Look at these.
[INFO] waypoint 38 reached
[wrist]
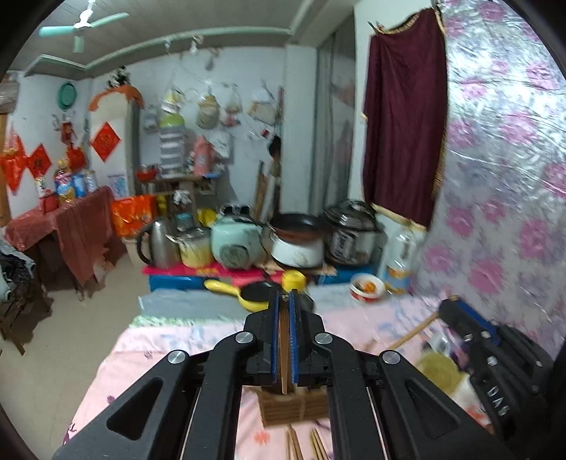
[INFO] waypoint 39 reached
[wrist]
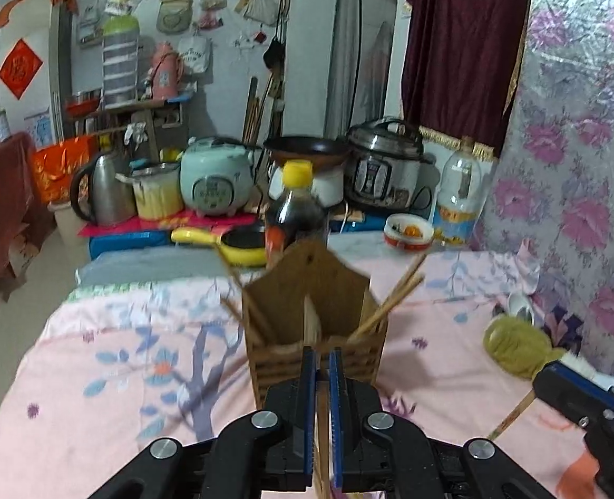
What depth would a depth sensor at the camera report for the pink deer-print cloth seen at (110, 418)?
~0.314 m
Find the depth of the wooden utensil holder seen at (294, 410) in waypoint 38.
~0.280 m
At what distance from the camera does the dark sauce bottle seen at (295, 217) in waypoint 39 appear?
~0.353 m
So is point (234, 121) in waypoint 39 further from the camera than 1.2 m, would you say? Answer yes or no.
yes
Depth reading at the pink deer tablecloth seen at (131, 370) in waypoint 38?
~0.356 m
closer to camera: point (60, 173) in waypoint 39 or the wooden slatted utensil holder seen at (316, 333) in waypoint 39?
the wooden slatted utensil holder seen at (316, 333) in waypoint 39
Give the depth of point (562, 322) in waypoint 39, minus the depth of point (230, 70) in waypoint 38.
-1.337 m
